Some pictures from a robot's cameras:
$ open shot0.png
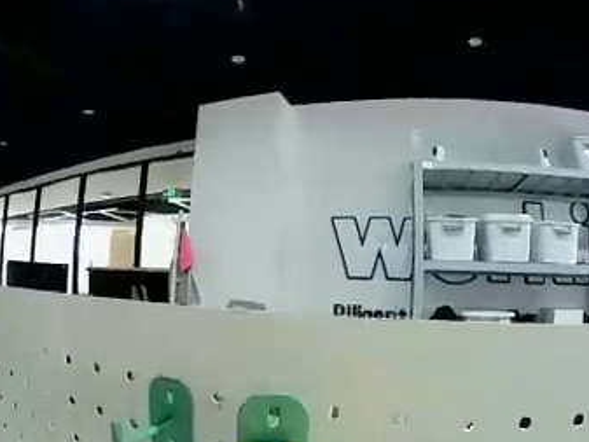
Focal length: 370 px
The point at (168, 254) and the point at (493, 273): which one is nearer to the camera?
The point at (493, 273).
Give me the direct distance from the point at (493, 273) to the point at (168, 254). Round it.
3.0 metres.
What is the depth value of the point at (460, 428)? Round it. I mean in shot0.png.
0.1 metres.
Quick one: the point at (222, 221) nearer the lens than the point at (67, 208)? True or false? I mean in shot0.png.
True.
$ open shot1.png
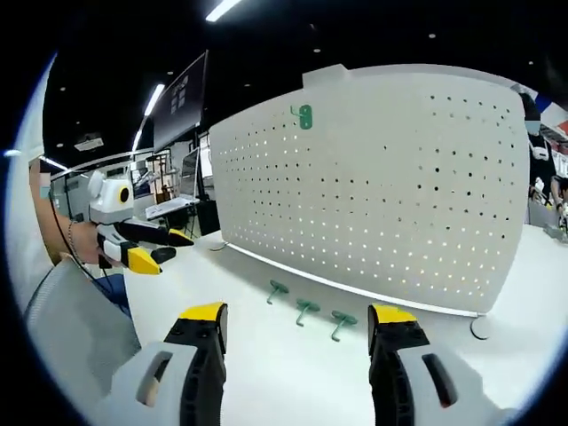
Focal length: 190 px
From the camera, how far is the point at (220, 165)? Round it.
0.5 metres.
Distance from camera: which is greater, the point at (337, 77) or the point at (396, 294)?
The point at (337, 77).
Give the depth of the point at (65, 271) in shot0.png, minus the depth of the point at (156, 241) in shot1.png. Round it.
2.5 metres.
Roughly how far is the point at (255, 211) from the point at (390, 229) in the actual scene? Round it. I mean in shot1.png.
0.3 metres.
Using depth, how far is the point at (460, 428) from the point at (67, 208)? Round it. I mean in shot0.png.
4.9 metres.
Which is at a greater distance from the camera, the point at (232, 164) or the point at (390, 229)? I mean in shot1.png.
The point at (232, 164).
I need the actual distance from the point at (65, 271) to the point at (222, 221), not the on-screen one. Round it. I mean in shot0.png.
1.5 metres.
